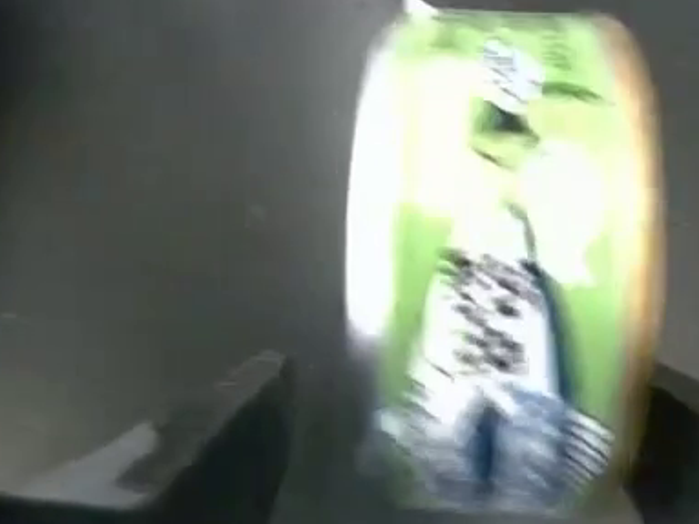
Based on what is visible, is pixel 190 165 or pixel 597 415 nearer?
pixel 597 415

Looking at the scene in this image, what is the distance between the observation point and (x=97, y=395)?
0.498 ft

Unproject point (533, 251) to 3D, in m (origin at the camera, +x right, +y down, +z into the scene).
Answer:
(0.025, -0.001, 0.079)

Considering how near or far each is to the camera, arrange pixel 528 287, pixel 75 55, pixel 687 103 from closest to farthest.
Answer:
1. pixel 528 287
2. pixel 687 103
3. pixel 75 55

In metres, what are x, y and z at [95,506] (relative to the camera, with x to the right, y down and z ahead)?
(-0.023, 0.022, 0.055)

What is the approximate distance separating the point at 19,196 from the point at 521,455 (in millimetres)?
145

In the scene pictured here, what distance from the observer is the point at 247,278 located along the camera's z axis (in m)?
0.152

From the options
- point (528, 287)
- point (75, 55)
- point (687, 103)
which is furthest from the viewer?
point (75, 55)

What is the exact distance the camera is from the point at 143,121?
163mm

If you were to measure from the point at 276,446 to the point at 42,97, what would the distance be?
0.126m

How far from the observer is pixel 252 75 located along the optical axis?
0.528ft

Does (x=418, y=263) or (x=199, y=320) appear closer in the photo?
(x=418, y=263)

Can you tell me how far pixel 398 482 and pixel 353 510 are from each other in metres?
0.054

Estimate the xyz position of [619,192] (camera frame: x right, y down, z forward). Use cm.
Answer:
(3.7, -1.0, 7.8)

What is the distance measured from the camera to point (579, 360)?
0.079 meters

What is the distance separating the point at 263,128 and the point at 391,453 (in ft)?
0.324

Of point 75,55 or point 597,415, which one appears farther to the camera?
point 75,55

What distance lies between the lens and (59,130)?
165mm

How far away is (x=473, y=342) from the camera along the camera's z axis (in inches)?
3.18

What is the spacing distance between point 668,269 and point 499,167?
8.3 centimetres

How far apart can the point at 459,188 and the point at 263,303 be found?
8.0 cm

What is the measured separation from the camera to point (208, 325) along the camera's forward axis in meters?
0.151

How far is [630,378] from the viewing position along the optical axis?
8.0cm
